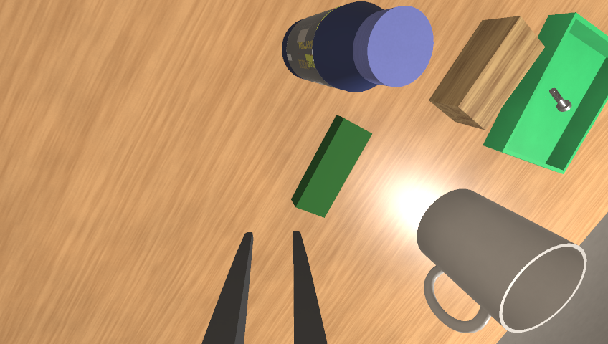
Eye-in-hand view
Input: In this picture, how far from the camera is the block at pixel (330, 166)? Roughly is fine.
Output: Maybe 25cm.
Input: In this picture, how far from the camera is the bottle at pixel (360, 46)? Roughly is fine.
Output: Maybe 12cm.
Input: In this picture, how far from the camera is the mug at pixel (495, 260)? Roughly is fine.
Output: Maybe 24cm.
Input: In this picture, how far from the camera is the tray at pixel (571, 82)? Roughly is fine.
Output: Maybe 31cm.
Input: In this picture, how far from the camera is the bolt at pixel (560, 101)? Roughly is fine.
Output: Maybe 31cm.
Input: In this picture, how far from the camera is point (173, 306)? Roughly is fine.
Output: Maybe 27cm.
